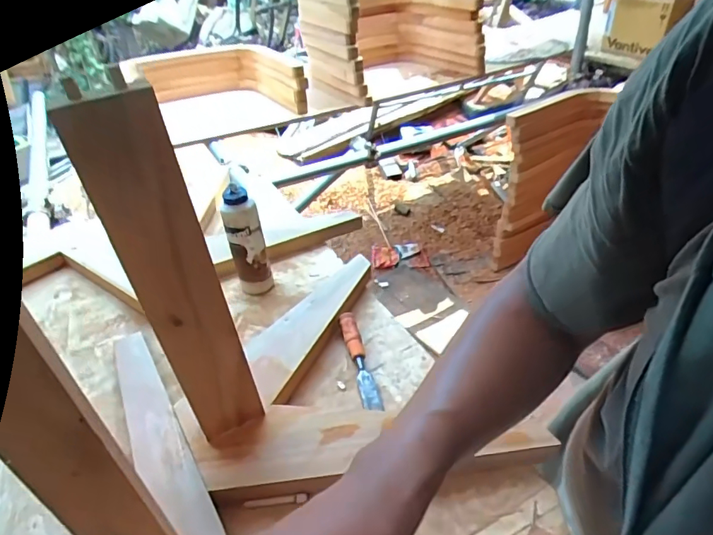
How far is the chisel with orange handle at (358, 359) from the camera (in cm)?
72.2
